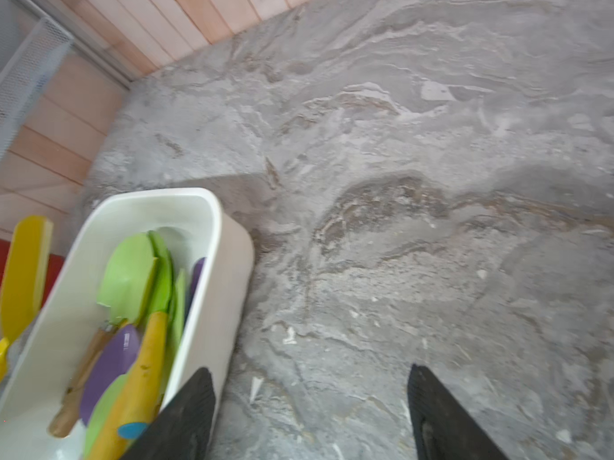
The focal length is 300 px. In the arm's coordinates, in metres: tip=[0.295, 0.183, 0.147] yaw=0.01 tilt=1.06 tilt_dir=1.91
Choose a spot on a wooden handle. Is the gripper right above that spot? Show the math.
Wooden handle: pixel (62, 422)
Going straight down, the gripper lands at: (417, 390)
Gap right in the image ≈ -0.351 m
Gap up in the image ≈ -0.030 m
Image right, in the arm's axes = (cos(yaw), sin(yaw)) = (cos(0.01), sin(0.01)) = (1.000, 0.010)
Image up, in the arm's axes = (-sin(yaw), cos(yaw)) = (-0.010, 1.000)
Move = gap right × image right + gap up × image up = -0.351 × (1.000, 0.010) + (-0.030) × (-0.010, 1.000) = (-0.351, -0.034) m
New position = tip + move = (0.295, 0.183) + (-0.351, -0.034) = (-0.056, 0.149) m
Length of the move = √((-0.351)² + (-0.034)²) = 0.353 m
Lined up (within 0.02 m)? 0.353 ≥ 0.02, so no
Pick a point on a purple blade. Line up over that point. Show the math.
Purple blade: pixel (116, 359)
Going straight down, the gripper lands at: (417, 390)
Gap right in the image ≈ -0.309 m
Gap up in the image ≈ 0.025 m
Image right, in the arm's axes = (cos(yaw), sin(yaw)) = (cos(0.01), sin(0.01)) = (1.000, 0.010)
Image up, in the arm's axes = (-sin(yaw), cos(yaw)) = (-0.010, 1.000)
Move = gap right × image right + gap up × image up = -0.309 × (1.000, 0.010) + 0.025 × (-0.010, 1.000) = (-0.309, 0.022) m
New position = tip + move = (0.295, 0.183) + (-0.309, 0.022) = (-0.014, 0.205) m
Length of the move = √((-0.309)² + 0.022²) = 0.310 m
Lined up before moving (within 0.02 m)? 0.310 ≥ 0.02, so no
